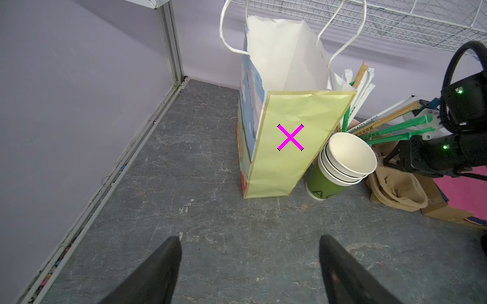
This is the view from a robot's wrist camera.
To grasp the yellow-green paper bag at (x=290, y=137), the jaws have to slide right.
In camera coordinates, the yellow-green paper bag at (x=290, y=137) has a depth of 0.240 meters.
